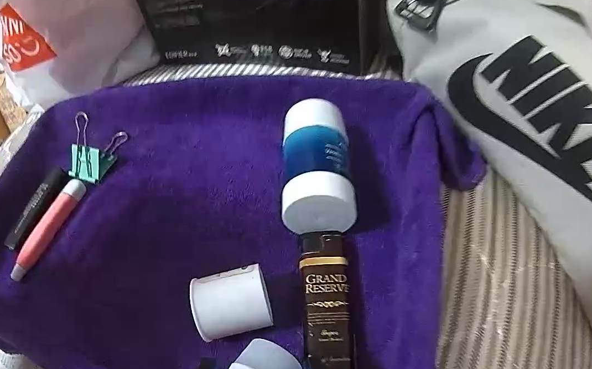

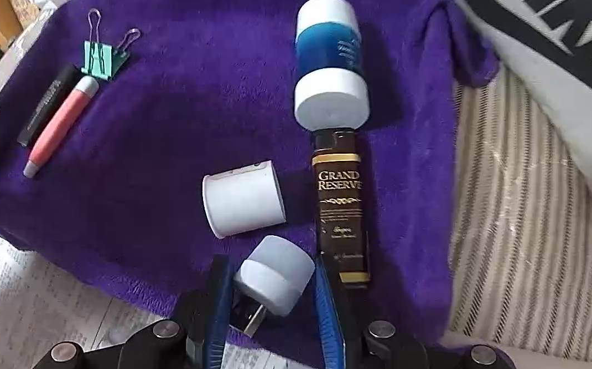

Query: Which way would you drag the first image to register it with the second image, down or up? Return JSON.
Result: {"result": "up"}
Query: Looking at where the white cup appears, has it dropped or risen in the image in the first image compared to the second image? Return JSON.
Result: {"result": "dropped"}
